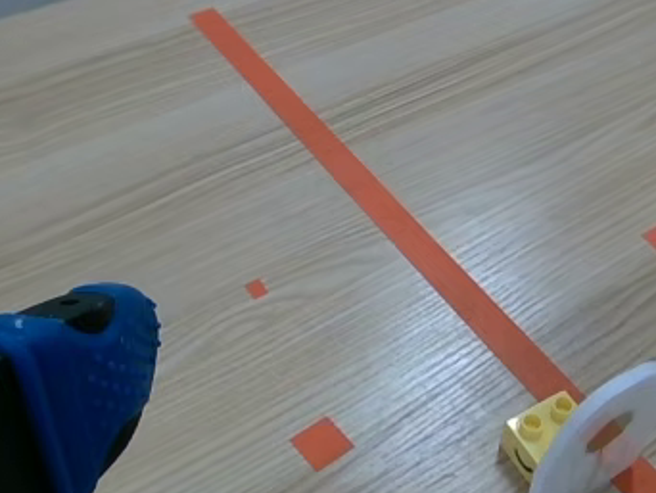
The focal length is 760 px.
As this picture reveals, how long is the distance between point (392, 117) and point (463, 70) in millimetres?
69

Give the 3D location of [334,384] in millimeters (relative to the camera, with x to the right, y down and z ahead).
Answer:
(3, 62, 335)

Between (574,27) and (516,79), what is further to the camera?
(574,27)

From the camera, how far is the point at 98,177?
1.405 ft

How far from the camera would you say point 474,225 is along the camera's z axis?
398 millimetres

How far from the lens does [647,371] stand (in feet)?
0.818

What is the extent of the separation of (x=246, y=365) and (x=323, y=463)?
6.0 centimetres

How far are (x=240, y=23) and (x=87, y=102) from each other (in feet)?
0.393

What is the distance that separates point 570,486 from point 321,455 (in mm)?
102

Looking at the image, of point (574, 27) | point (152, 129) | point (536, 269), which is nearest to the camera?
point (536, 269)

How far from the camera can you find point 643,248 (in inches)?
15.13

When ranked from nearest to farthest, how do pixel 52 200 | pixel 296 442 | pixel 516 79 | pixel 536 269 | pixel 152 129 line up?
1. pixel 296 442
2. pixel 536 269
3. pixel 52 200
4. pixel 152 129
5. pixel 516 79

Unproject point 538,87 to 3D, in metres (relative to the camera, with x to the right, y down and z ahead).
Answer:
(0.134, -0.102, 0.477)

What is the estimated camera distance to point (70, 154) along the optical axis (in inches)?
17.34

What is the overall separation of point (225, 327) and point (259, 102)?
0.167 m

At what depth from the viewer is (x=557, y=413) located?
0.298 meters

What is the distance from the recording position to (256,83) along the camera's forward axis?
48.2 cm

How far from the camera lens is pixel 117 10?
537 mm

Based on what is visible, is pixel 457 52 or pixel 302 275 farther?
pixel 457 52

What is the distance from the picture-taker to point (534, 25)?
524mm

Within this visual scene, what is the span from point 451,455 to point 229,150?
221mm

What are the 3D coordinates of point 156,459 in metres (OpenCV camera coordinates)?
(-0.070, 0.088, 0.314)

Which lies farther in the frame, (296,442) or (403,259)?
(403,259)
